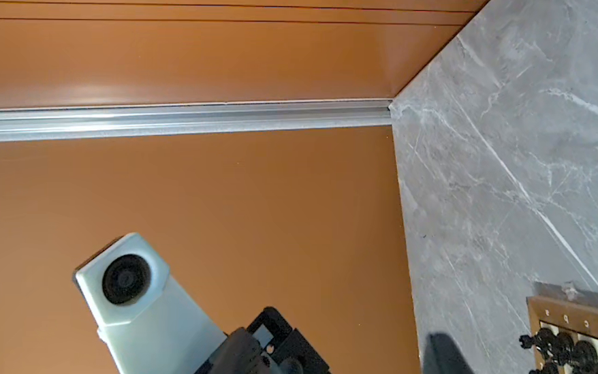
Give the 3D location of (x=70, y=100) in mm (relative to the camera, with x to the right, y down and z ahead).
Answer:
(-388, -145, 809)

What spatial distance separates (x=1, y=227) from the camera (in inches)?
32.84

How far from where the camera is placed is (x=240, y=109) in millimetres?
882

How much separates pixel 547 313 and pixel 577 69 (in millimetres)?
213

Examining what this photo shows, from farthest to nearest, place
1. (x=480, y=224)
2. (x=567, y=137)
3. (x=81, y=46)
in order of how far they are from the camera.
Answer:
(x=81, y=46)
(x=480, y=224)
(x=567, y=137)

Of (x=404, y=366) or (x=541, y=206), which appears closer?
(x=541, y=206)

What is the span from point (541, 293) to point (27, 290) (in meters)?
0.774

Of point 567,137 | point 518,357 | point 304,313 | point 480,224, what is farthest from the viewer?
point 304,313

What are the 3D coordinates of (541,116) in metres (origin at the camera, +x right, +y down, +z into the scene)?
(0.239, -0.065, 0.429)

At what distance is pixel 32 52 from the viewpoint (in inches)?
24.37

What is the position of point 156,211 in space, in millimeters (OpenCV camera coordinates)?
(-250, 32, 867)

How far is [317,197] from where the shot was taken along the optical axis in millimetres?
903

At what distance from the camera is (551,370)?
0.430 metres

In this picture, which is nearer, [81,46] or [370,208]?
[81,46]

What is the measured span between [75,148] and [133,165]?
0.102 metres

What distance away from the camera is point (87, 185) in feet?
2.810

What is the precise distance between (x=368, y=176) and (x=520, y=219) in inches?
17.61

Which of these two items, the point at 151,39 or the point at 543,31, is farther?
the point at 151,39

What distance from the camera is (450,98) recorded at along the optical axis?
2.029ft

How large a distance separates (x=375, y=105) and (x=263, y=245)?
0.335m

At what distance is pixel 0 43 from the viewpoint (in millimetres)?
591

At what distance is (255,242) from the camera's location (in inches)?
34.68

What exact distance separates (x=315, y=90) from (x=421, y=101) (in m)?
0.208
